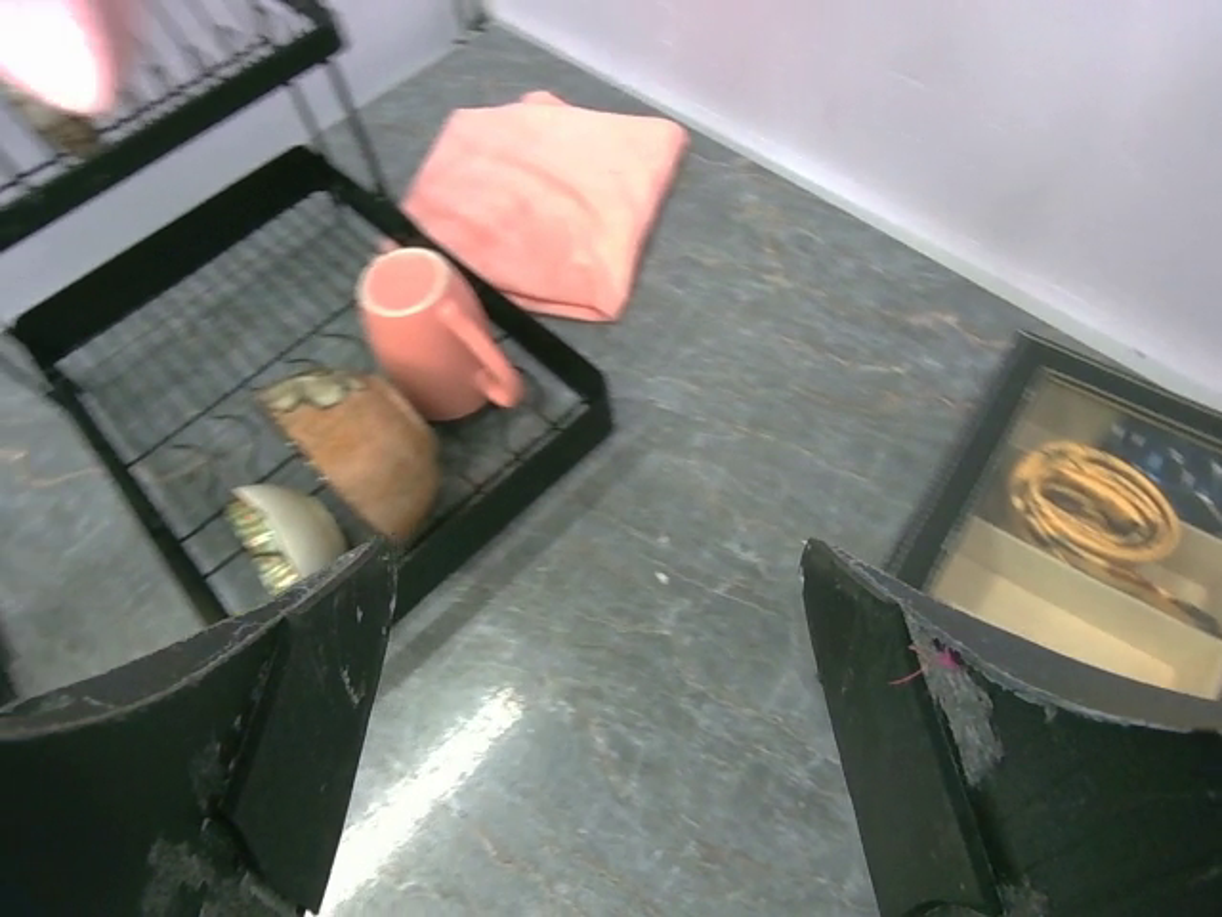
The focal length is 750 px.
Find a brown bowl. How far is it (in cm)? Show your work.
Position in the image: (354, 428)
Endpoints: (300, 374), (431, 505)
Size in the image = sqrt((431 - 300)**2 + (505 - 374)**2) = 185 px
Physical size ~ 10.8 cm
Distance from the camera = focal length * physical size / size in the image = 750 * 10.8 / 185 = 43.8 cm
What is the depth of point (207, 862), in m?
0.081
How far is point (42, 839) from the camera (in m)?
0.058
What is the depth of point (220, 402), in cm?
58.9
